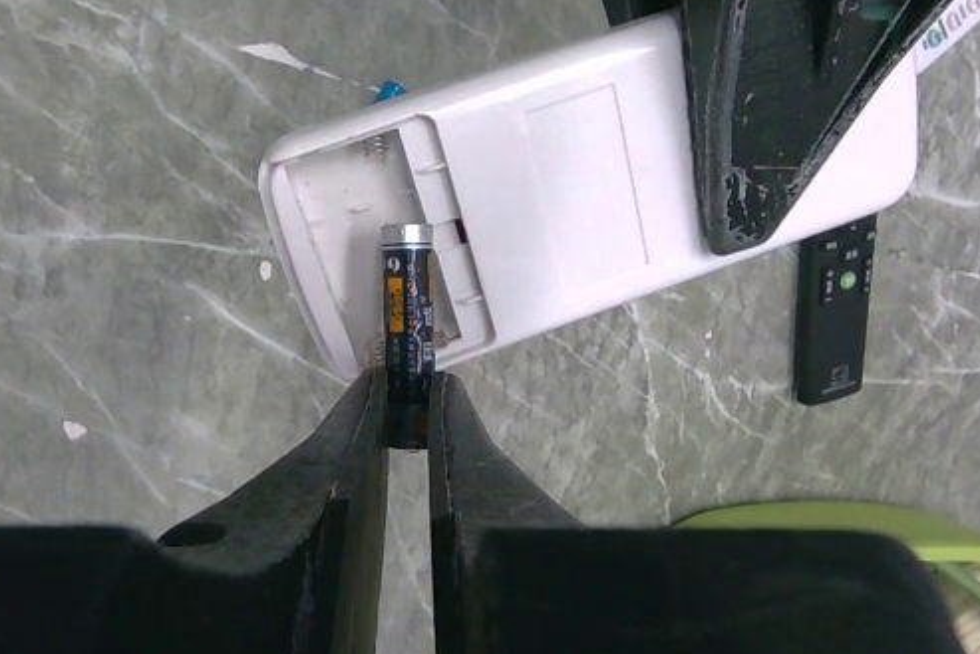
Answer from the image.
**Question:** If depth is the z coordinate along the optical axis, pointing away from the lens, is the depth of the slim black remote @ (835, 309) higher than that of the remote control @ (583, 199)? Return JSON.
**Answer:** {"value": "yes"}

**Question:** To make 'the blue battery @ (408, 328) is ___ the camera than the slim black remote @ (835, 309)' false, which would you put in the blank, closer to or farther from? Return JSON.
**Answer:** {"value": "farther from"}

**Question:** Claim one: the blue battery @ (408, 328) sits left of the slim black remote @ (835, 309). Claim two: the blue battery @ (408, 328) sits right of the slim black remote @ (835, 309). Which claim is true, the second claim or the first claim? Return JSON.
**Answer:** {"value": "the first claim"}

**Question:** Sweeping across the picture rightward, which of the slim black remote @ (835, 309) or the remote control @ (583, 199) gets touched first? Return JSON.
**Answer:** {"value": "the remote control"}

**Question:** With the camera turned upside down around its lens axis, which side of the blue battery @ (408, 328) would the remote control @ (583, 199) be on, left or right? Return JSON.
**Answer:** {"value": "left"}

